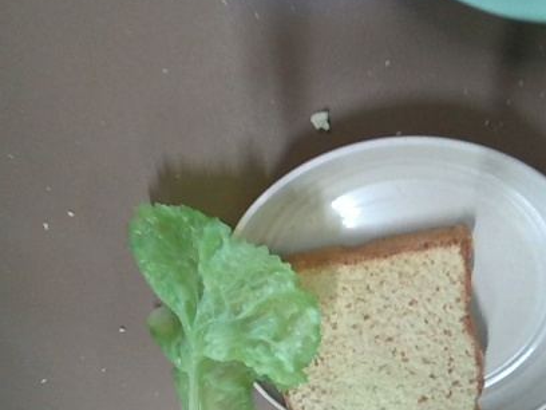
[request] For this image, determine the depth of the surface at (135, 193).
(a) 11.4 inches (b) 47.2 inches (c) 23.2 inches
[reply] a
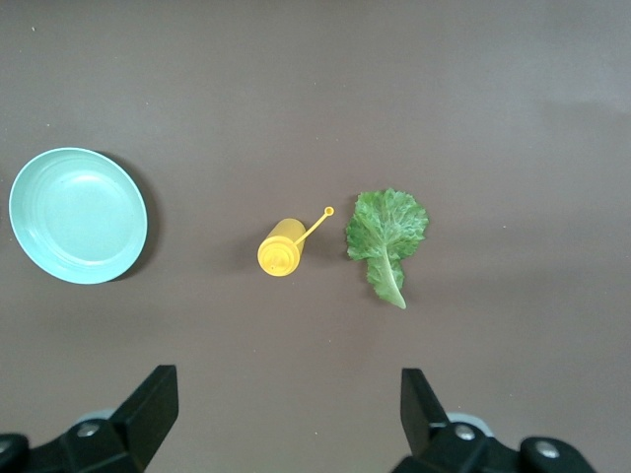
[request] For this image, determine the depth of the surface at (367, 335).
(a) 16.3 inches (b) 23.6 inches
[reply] b
